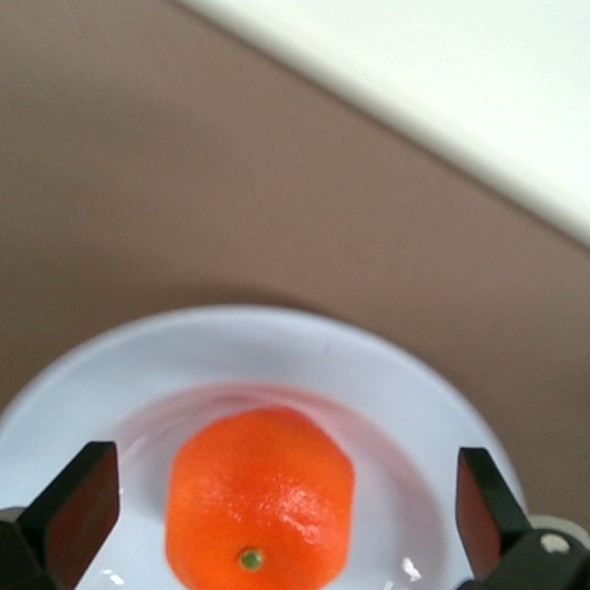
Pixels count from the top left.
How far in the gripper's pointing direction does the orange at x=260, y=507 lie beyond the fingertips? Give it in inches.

1.1 in

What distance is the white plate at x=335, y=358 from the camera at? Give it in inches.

8.5 in

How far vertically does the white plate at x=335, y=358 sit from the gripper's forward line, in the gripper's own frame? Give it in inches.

up by 0.8 in

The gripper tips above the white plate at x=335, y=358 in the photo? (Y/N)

N

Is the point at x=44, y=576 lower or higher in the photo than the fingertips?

lower

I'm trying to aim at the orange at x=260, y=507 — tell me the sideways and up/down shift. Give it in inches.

left by 0.5 in and down by 0.9 in

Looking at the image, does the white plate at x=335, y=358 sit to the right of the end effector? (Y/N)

Y

